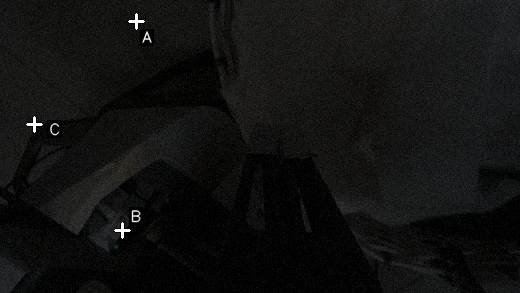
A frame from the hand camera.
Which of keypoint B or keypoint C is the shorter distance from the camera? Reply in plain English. I'd say keypoint B.
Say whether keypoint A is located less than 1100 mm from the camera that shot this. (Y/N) Y
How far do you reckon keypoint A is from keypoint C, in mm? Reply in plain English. They're about 379 mm apart.
